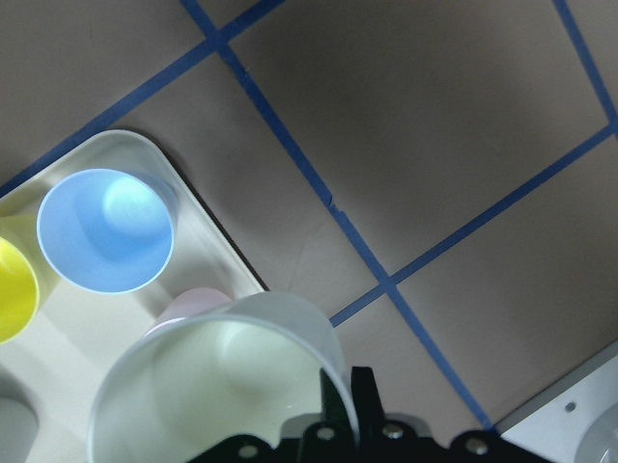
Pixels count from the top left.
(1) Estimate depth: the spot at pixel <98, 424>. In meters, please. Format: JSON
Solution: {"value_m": 0.146}
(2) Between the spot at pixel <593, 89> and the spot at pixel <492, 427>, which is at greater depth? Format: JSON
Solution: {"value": "spot at pixel <492, 427>"}
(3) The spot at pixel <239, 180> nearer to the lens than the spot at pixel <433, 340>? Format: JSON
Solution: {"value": true}
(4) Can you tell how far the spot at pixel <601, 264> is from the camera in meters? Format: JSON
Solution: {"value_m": 0.408}
